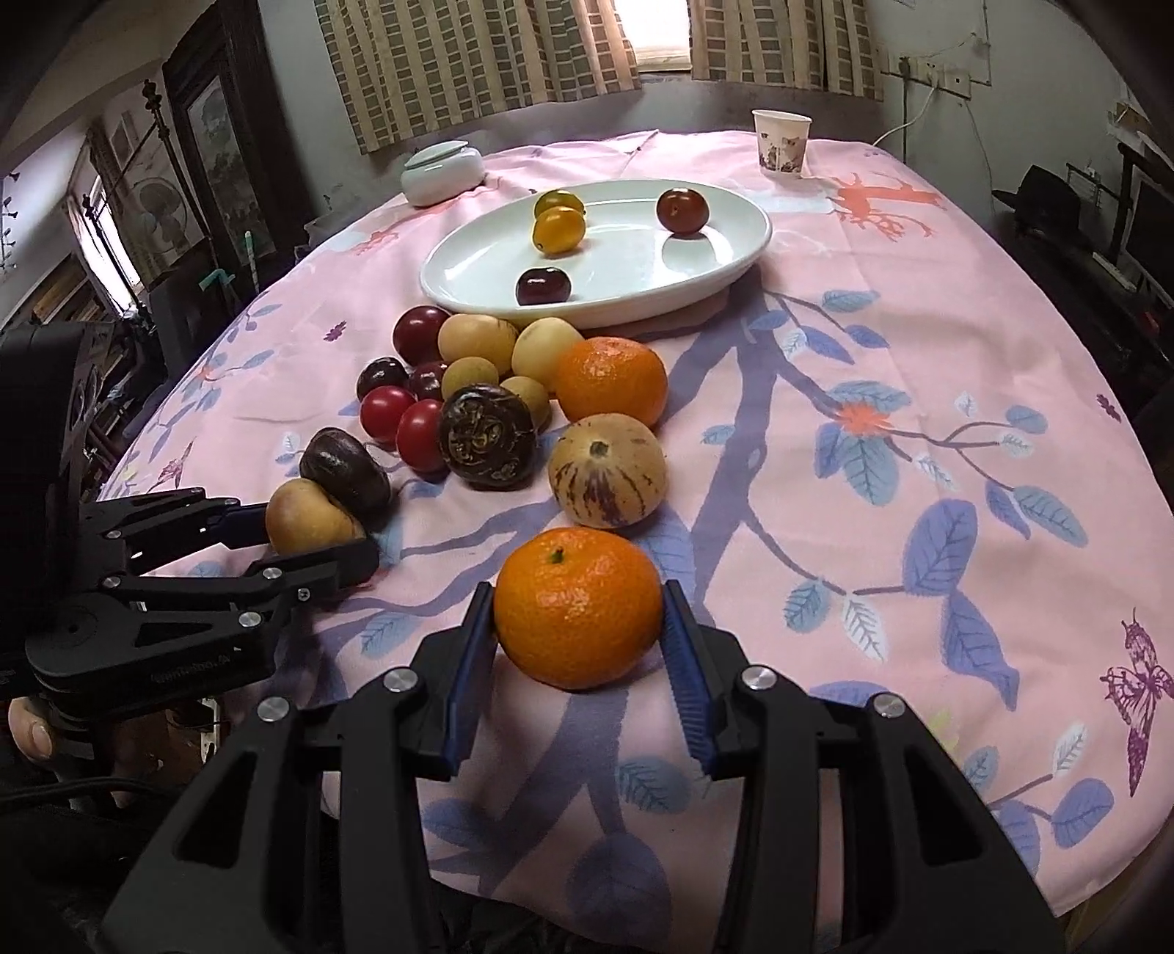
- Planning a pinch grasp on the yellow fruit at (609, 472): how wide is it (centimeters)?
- Looks like 4.0 cm.
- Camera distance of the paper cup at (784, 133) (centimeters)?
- Around 36.3 cm.
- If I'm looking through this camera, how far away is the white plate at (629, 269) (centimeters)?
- The white plate at (629, 269) sits about 28.8 cm away.
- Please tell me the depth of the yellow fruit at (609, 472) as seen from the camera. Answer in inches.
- The camera is 5.8 in from the yellow fruit at (609, 472).
